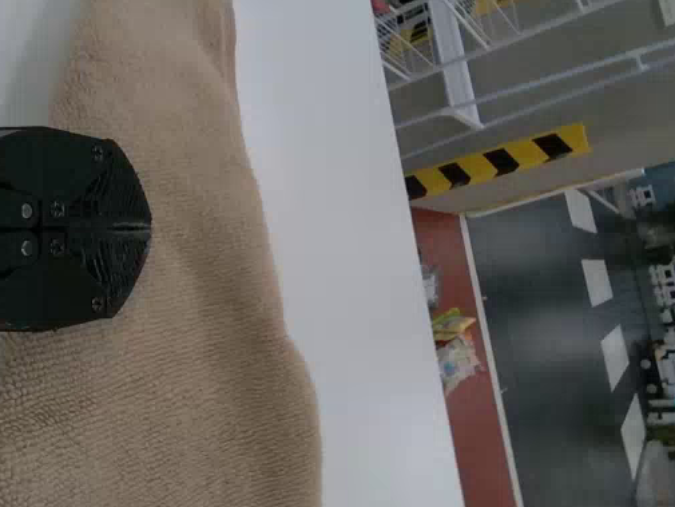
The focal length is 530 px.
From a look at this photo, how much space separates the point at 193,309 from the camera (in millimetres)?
223

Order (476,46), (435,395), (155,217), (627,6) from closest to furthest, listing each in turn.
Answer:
(155,217), (435,395), (627,6), (476,46)

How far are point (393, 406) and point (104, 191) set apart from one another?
26.0 cm

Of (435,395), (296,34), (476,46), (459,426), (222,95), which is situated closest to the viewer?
(222,95)

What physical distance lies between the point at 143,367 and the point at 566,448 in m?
4.206

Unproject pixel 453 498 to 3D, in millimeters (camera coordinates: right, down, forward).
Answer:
(89, 187, 410)

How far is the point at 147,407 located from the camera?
19.5 centimetres

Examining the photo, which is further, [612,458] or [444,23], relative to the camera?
[612,458]

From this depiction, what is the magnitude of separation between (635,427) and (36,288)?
7786mm

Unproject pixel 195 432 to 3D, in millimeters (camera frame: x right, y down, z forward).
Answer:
(-57, 72, 212)

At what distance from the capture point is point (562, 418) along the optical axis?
388.4cm

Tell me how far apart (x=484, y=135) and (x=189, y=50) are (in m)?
1.904

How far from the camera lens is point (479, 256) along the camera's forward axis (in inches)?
122.06

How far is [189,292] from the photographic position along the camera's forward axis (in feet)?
0.731

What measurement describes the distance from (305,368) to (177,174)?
0.104m

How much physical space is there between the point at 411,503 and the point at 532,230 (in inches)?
169.56

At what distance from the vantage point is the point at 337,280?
1.119 ft

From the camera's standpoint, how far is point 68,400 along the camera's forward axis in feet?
0.553

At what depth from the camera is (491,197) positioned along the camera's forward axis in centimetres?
252.7

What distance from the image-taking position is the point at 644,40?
171.6 centimetres

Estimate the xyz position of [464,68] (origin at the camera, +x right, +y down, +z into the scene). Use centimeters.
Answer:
(46.6, -67.8, 190.3)

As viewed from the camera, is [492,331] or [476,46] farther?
[492,331]

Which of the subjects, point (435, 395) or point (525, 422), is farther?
point (525, 422)
